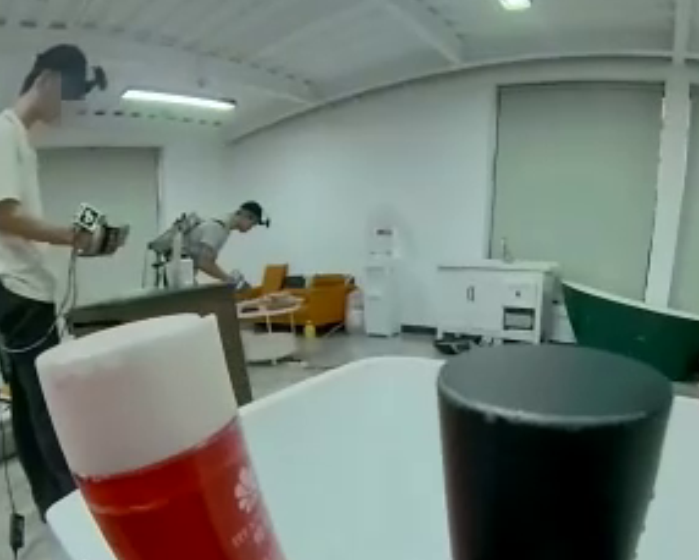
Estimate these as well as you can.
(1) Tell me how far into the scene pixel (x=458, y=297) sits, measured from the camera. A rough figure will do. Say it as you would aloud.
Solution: three hundred twenty-four centimetres
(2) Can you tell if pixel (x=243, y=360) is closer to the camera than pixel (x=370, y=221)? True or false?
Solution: true
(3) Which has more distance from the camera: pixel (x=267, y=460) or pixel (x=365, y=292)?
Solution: pixel (x=365, y=292)
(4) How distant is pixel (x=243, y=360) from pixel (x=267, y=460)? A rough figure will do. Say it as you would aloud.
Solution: one hundred seven centimetres
